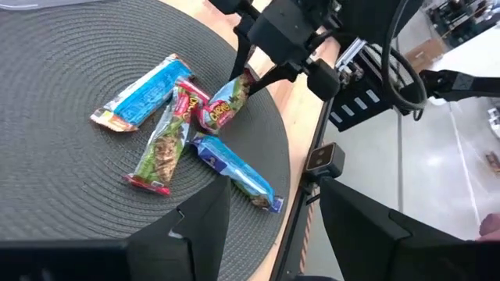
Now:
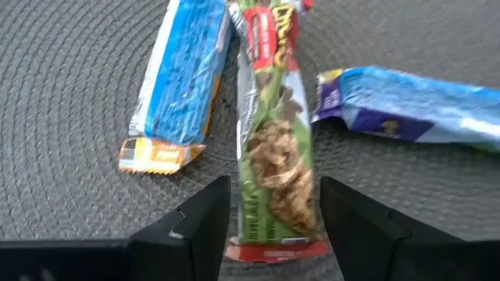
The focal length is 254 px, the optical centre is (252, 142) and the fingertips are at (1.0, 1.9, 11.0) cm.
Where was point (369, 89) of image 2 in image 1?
[212, 144]
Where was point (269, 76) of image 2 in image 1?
[178, 119]
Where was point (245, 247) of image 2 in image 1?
[135, 179]
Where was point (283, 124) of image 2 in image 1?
[174, 139]
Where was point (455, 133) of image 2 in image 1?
[232, 173]
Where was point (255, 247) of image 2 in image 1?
[139, 181]
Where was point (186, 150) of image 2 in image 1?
[130, 125]
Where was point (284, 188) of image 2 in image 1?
[164, 161]
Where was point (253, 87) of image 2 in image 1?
[168, 121]
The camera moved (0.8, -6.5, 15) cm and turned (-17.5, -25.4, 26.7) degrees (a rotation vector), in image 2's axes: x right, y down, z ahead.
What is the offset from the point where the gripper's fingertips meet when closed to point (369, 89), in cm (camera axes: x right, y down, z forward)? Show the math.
In image 1: (212, 144)
Lens distortion: small
Corrected for the turn = (212, 144) rotated by (17.5, 25.4, -26.7) degrees = (311, 57)
Disparity in x = 311 - 369 = -58 px
Pixels from centre = 311 - 252 = 59 px
Depth = (focal length * move right - pixels from centre * move ahead) / disparity = (254 * 0.8 - 59 * 15) / (-58) = (203.2 - 885) / (-58) = -681.8 / (-58) = 11.8 cm
Right of the camera = (x - centre x) * depth / focal length = (369 - 252) * 11.8 / 254 = 5.4 cm
Down from the camera = (y - centre y) * depth / focal length = (89 - 142) * 11.8 / 254 = -2.5 cm
Offset = (right, down, depth) - fingertips = (5.4, -2.5, 11.8) - (1.0, 1.9, 11.0) = (4.4, -4.4, 0.8) cm
Between the fingers? no
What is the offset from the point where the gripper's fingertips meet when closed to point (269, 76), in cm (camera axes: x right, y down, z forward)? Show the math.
In image 1: (178, 119)
Lens distortion: small
Corrected for the turn = (178, 119) rotated by (17.5, 25.4, -26.7) degrees = (268, 51)
Disparity in y = 51 - 76 = -25 px
Pixels from centre = 51 - 142 = -91 px
Depth = (focal length * move down - pixels from centre * move ahead) / disparity = (254 * (-6.5) - (-91) * 15) / (-25) = (-1651 - (-1365)) / (-25) = -286 / (-25) = 11.4 cm
Right of the camera = (x - centre x) * depth / focal length = (269 - 252) * 11.4 / 254 = 0.8 cm
Down from the camera = (y - centre y) * depth / focal length = (76 - 142) * 11.4 / 254 = -3.0 cm
Offset = (right, down, depth) - fingertips = (0.8, -3.0, 11.4) - (1.0, 1.9, 11.0) = (-0.2, -4.9, 0.4) cm
Between the fingers? no
